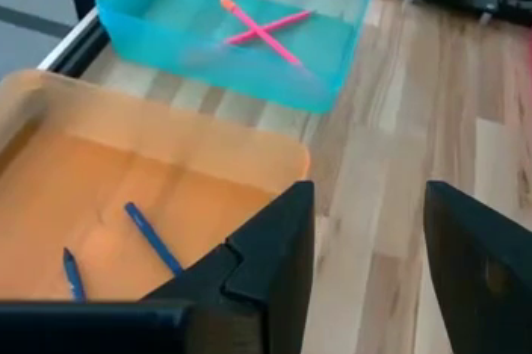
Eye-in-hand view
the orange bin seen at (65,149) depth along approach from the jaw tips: 300 mm
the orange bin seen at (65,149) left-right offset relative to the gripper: Left: 248 mm
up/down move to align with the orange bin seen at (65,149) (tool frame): Down: 115 mm
